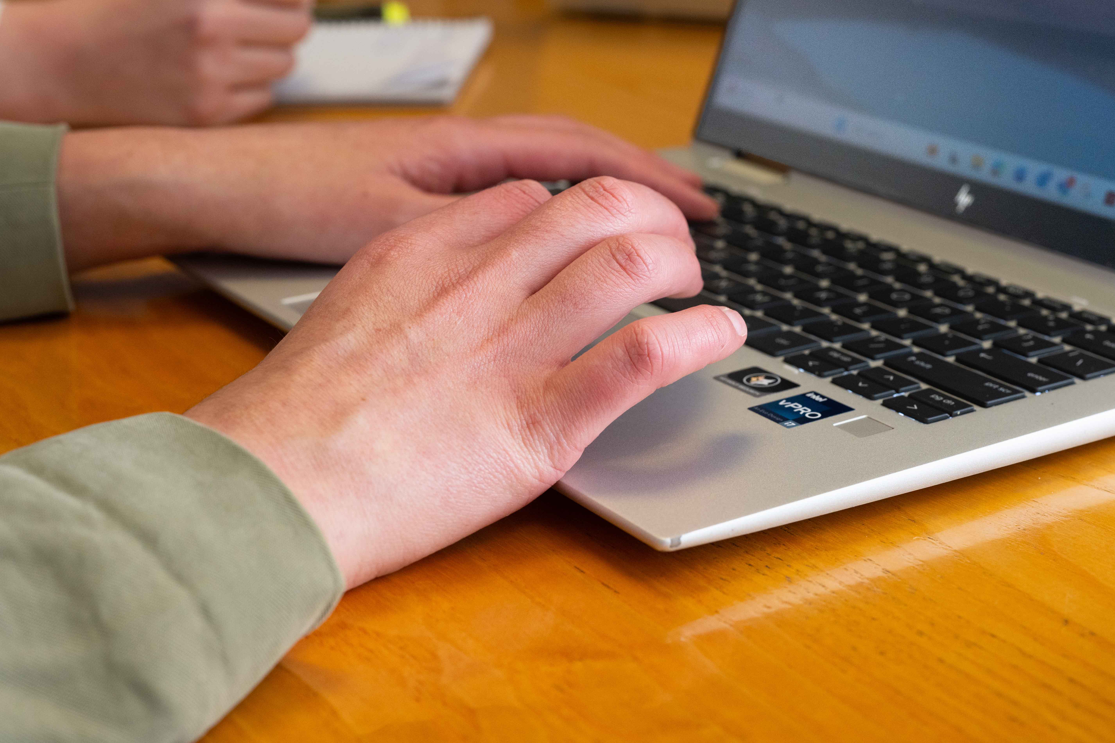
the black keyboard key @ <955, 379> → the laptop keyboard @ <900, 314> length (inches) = 2.3
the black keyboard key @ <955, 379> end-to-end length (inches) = 1.7
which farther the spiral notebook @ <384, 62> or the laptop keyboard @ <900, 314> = spiral notebook
